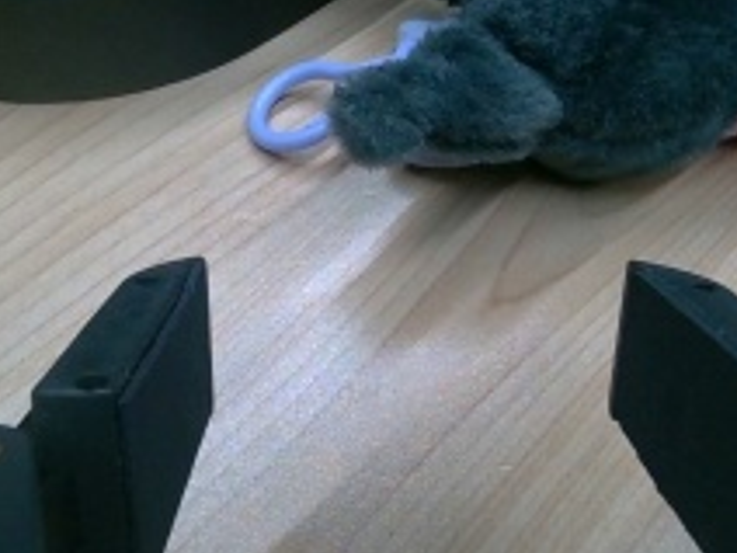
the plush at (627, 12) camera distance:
137 mm
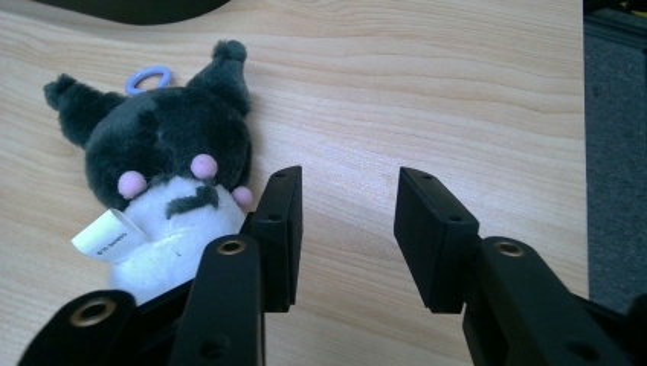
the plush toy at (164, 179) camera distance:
130 mm
